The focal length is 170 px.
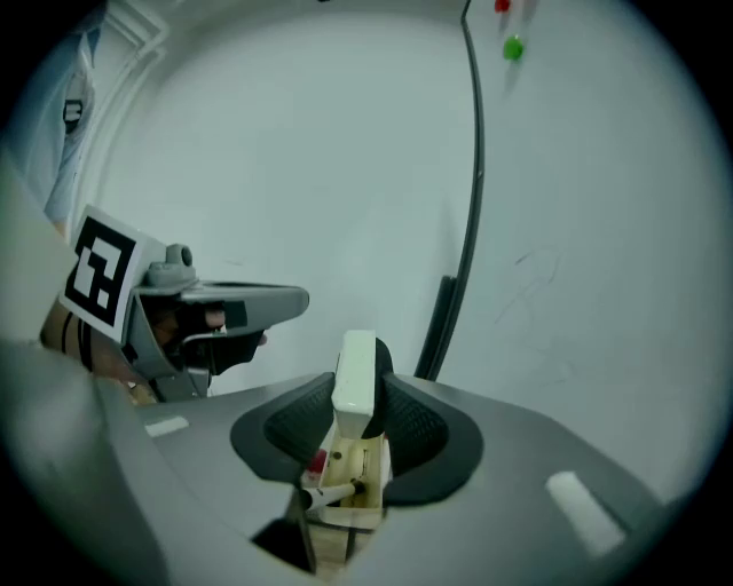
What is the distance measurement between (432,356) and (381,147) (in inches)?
26.32

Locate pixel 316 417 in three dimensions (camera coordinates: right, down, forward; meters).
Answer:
(-0.028, 0.071, 0.084)

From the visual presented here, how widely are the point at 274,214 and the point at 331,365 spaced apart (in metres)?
0.607

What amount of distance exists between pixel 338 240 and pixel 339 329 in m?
0.309

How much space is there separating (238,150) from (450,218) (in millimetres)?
901

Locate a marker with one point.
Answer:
(325, 495)

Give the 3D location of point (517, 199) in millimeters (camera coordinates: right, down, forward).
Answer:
(111, -68, 94)

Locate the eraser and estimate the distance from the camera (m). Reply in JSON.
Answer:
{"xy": [356, 364], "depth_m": 0.107}

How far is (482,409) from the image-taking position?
53mm

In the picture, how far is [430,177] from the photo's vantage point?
1.693ft

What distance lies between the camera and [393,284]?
1.895 feet

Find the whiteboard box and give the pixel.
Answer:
(349, 519)

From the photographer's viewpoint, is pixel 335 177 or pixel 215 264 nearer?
pixel 335 177

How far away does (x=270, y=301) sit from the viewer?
0.130 meters

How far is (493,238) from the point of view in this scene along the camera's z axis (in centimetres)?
12.4

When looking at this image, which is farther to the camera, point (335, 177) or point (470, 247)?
point (335, 177)

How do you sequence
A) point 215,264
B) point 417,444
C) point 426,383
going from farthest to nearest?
point 215,264 > point 426,383 > point 417,444

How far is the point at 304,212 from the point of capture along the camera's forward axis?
1.810 feet

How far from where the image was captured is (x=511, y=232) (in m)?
0.102

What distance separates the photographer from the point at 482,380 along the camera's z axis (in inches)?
4.25
